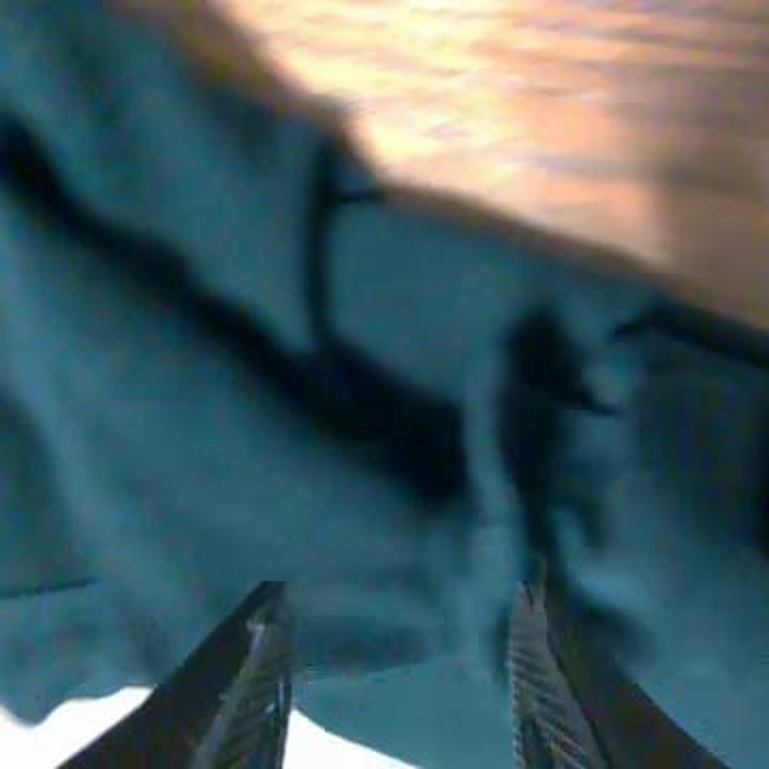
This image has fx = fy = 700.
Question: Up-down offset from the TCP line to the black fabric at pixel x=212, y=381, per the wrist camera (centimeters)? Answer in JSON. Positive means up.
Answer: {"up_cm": 0.3}

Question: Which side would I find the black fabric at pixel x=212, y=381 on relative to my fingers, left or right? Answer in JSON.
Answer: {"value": "left"}

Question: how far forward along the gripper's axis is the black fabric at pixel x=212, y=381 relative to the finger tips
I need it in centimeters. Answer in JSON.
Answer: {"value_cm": 7.8}

